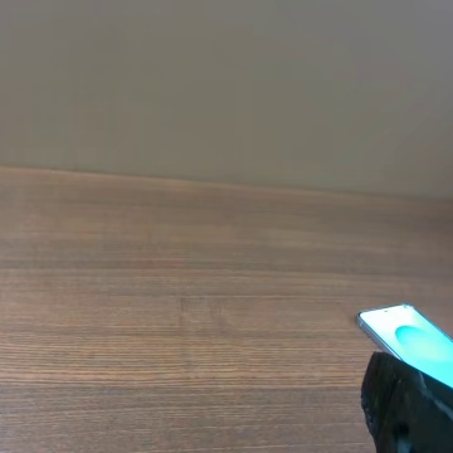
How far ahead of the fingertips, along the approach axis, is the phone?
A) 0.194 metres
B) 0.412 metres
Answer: A
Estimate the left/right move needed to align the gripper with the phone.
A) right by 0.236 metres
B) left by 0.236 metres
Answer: A
